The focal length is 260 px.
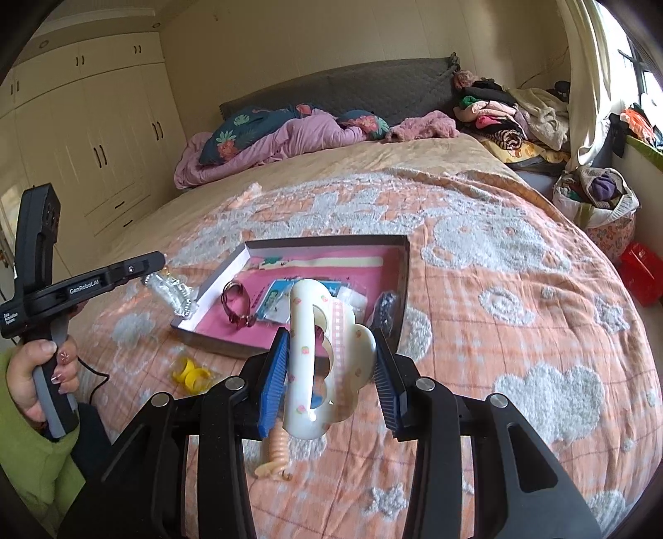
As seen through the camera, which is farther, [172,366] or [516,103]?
[516,103]

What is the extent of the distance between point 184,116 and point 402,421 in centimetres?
330.5

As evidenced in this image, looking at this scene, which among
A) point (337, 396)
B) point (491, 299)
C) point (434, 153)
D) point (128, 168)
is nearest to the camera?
point (337, 396)

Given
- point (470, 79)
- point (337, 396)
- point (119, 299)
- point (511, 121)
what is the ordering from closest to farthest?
point (337, 396) < point (119, 299) < point (511, 121) < point (470, 79)

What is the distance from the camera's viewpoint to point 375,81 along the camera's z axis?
1550 millimetres

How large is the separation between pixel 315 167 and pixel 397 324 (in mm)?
969

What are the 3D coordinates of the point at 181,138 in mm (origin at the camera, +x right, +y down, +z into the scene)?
(-1736, -1573, 2315)

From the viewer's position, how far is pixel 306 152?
145.1 cm

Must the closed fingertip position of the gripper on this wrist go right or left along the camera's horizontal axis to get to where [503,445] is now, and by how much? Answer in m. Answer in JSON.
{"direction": "right", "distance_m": 0.044}

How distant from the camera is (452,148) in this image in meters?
0.97

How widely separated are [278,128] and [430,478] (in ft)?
5.66

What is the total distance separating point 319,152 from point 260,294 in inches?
48.99

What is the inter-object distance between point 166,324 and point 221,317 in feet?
0.39

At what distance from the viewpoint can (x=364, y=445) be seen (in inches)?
7.25

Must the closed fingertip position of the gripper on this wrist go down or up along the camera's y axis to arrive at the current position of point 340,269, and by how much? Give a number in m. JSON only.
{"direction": "up", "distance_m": 0.041}

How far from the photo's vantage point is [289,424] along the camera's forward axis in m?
0.09

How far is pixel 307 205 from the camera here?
25.98 inches

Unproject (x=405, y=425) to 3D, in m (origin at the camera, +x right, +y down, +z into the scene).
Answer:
(0.022, 0.045, 0.062)

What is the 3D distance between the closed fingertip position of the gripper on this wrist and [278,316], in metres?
0.20

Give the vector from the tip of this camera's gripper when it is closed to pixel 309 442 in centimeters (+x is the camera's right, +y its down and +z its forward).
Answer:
(-1.9, 12.2, 7.0)

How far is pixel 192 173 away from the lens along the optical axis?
4.799 ft

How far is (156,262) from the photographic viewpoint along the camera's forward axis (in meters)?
0.20

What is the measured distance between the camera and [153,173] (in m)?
2.04

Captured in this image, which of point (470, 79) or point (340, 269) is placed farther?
point (470, 79)

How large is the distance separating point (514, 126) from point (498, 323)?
59.41 inches

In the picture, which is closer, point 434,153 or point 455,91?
point 434,153

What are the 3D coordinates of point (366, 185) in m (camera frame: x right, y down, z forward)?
(0.107, -0.246, 0.694)
